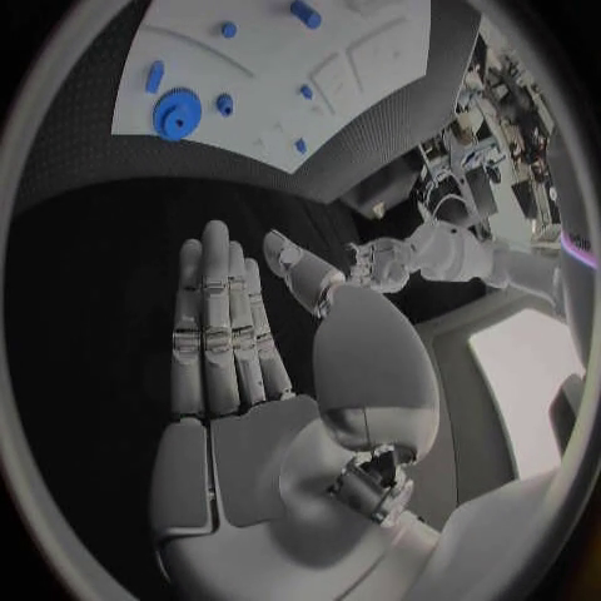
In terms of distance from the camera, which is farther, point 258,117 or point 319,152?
point 319,152

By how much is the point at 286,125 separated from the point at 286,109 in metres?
0.03

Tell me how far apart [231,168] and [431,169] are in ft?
4.46

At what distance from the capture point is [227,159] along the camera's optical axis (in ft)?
0.84

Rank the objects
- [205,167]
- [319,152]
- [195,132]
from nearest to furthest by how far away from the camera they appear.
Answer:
[195,132] < [205,167] < [319,152]

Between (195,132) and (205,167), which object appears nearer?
(195,132)

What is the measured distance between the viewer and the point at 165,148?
16.2 cm

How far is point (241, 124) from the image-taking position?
0.649 feet

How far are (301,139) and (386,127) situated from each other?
271 millimetres

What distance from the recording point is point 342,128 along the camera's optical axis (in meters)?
0.30

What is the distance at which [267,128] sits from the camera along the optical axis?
229 mm

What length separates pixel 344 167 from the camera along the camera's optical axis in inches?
19.41

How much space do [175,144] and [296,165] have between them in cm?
28.7

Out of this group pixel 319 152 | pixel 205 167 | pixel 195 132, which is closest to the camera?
pixel 195 132

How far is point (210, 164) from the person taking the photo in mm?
246

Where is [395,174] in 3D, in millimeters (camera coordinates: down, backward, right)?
(-799, -1071, 792)

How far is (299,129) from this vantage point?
26.2 cm

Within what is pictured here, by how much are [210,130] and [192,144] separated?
0.04 metres

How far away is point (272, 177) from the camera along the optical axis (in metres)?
0.38

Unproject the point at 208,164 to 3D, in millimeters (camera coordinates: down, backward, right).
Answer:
(-194, -243, -155)

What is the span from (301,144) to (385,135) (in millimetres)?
303

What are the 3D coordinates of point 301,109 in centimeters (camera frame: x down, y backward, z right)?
(-25.9, -21.8, 1.0)
